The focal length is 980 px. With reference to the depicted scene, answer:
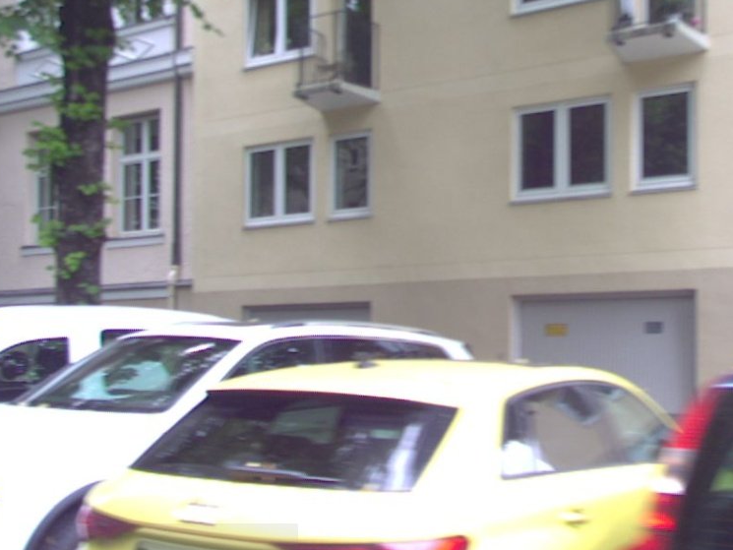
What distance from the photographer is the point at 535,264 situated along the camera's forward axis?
1439cm

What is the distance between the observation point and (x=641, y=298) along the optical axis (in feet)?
44.2

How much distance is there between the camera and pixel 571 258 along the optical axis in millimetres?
14039

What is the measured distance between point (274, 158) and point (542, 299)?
7.72 metres

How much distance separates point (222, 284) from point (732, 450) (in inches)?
640

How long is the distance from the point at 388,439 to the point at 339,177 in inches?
557

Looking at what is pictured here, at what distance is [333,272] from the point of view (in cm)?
1667

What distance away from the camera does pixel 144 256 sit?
19693 millimetres

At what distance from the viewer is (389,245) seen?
16.0 m

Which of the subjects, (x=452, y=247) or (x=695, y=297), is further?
(x=452, y=247)

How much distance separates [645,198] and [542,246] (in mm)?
1698

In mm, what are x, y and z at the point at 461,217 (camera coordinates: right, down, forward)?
(1503, -857, 15224)

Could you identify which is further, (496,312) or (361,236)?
(361,236)

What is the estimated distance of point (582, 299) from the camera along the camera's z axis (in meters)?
14.0

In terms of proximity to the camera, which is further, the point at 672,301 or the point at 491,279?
the point at 491,279

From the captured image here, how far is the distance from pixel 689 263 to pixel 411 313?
181 inches

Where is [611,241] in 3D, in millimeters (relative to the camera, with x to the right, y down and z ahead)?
(3480, -468, 13678)

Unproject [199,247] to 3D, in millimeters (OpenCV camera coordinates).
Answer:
(-3037, -466, 18648)

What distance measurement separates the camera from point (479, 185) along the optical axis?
15068 millimetres

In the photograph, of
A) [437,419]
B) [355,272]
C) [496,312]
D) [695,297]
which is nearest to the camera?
[437,419]

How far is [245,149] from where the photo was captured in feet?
59.2

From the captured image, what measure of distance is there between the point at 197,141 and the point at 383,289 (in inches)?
201

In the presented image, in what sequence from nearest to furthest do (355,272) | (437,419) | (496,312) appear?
(437,419) → (496,312) → (355,272)
